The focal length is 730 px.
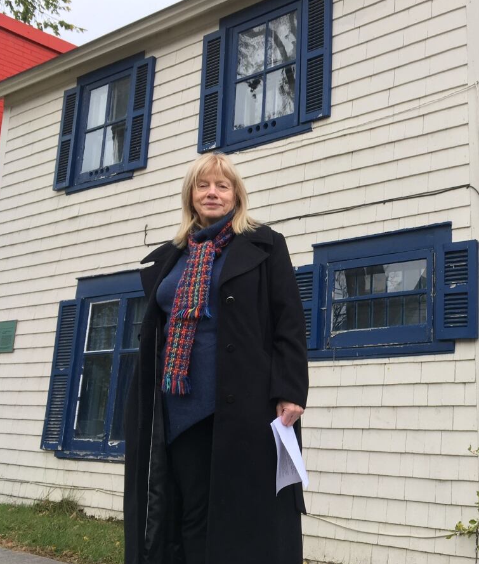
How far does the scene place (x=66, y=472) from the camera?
7430 millimetres

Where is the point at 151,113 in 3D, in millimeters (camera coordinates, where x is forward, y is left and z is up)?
(7713, 921, 1774)

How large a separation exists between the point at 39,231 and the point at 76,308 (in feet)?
4.13

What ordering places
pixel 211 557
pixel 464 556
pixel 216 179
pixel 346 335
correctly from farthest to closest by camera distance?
pixel 346 335 → pixel 464 556 → pixel 216 179 → pixel 211 557

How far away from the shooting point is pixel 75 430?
754 cm

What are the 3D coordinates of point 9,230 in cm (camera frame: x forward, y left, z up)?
(895, 281, 63)

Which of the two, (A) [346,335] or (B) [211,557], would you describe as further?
(A) [346,335]

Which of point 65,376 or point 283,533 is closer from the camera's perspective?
point 283,533

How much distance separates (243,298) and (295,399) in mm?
408

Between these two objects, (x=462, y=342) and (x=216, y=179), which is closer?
(x=216, y=179)

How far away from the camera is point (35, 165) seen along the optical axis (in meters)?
8.87

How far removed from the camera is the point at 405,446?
497 centimetres

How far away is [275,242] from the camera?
282 cm

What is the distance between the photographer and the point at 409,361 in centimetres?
507

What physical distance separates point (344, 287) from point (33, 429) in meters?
4.08

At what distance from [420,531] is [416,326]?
1355 millimetres

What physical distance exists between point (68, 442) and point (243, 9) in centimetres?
465

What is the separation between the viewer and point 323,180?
6.01 m

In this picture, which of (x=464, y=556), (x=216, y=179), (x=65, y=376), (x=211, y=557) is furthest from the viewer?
(x=65, y=376)

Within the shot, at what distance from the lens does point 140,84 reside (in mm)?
7878

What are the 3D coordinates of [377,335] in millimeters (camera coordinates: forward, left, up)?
(5316, -999, -391)

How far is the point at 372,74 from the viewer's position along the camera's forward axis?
19.3ft

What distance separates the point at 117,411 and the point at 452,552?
3.68 m
